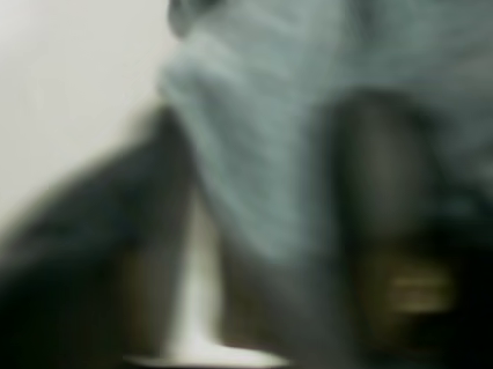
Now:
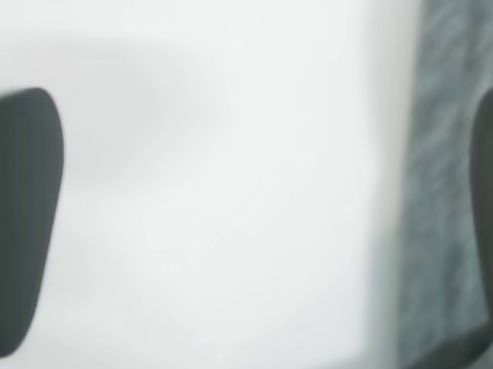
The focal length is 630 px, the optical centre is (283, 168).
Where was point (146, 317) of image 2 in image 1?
out of view
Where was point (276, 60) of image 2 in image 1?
out of view
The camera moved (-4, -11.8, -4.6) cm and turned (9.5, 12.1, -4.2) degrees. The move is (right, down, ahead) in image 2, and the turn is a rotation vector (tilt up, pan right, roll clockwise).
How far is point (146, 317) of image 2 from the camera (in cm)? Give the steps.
Same point in image 1: out of view, so can't triangulate
Estimated depth ≈ 20.8 cm
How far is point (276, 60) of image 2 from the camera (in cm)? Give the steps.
Same point in image 1: out of view, so can't triangulate
Estimated depth ≈ 18.2 cm
